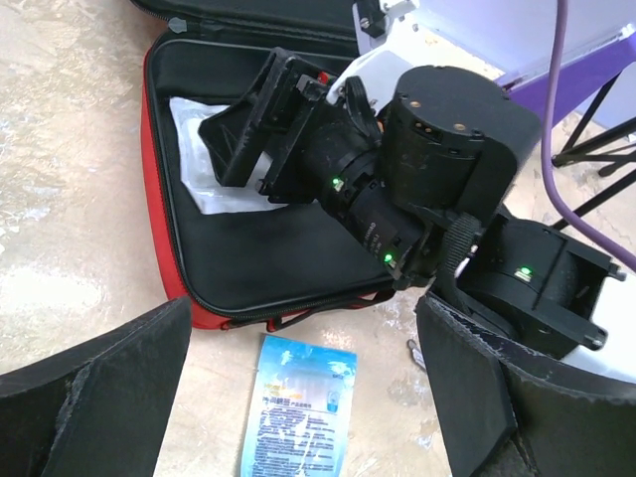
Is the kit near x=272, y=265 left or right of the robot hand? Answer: left
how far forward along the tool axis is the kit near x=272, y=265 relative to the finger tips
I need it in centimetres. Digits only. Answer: 14.2
